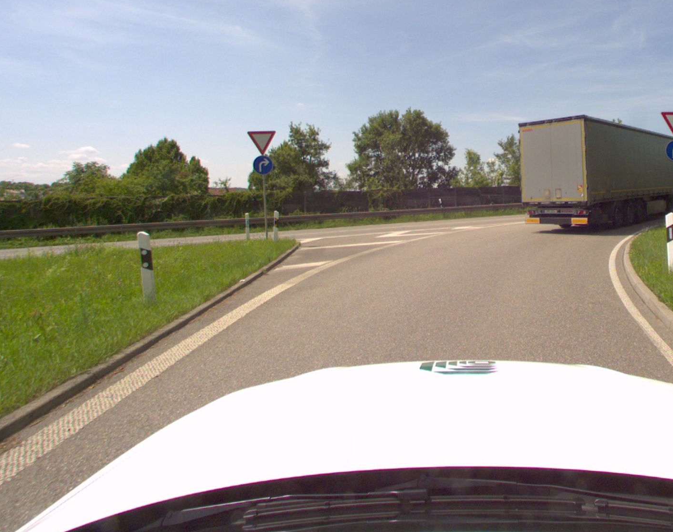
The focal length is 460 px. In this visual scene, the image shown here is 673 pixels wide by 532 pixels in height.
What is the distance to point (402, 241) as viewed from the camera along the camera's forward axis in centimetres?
1485

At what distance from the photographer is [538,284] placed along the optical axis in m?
6.96

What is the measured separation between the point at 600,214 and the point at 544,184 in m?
2.49

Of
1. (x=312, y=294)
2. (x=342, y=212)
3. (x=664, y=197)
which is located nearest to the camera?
(x=312, y=294)

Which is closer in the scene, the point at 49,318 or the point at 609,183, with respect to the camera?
the point at 49,318

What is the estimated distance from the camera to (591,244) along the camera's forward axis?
458 inches

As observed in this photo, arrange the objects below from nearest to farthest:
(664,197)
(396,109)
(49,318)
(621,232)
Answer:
(49,318)
(621,232)
(664,197)
(396,109)

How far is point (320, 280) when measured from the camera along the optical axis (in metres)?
8.52

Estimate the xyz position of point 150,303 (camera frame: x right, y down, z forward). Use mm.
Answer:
(-2241, 410, 6816)

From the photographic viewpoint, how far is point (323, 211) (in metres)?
28.1

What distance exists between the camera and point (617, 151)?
49.2ft

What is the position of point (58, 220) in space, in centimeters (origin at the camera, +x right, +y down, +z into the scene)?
(-1220, -228, 2491)

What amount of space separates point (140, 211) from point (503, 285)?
2228 cm

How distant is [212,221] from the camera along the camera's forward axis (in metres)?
25.4

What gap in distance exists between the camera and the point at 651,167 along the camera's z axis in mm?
17515

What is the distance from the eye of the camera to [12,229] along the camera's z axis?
24754mm

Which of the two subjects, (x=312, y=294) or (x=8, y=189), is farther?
(x=8, y=189)

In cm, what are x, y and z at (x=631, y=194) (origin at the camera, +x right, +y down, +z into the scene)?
(1143, -253, 1595)

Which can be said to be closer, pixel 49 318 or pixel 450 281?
pixel 49 318

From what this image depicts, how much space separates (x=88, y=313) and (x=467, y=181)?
34.3 m

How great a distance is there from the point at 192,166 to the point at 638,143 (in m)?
41.4

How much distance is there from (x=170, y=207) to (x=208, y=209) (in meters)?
1.74

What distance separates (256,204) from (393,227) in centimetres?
827
